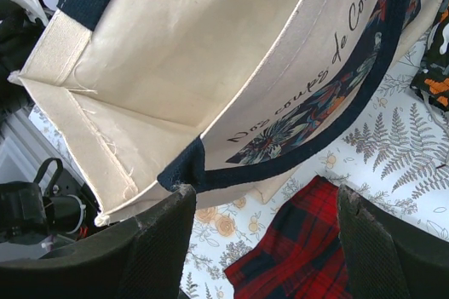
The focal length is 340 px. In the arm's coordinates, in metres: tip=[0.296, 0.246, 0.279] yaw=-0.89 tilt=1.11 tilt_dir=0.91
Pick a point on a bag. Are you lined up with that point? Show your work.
Bag: at (199, 59)
Where the gripper would land if lowered vertically: (364, 203)
Error right in the image ≈ -0.157 m
Error up in the image ≈ 0.162 m
Image right, in the arm's axes = (cos(yaw), sin(yaw)) = (cos(-0.89), sin(-0.89)) = (0.629, -0.777)
Image up, in the arm's axes = (-sin(yaw), cos(yaw)) = (0.777, 0.629)
Move = error right × image right + error up × image up = -0.157 × (0.629, -0.777) + 0.162 × (0.777, 0.629) = (0.027, 0.224) m
Target = tip + move = (0.296, 0.246) + (0.027, 0.224) = (0.323, 0.470) m
Length of the move = √(0.027² + 0.224²) = 0.226 m
Lined up (within 0.02 m)? 0.226 ≥ 0.02, so no
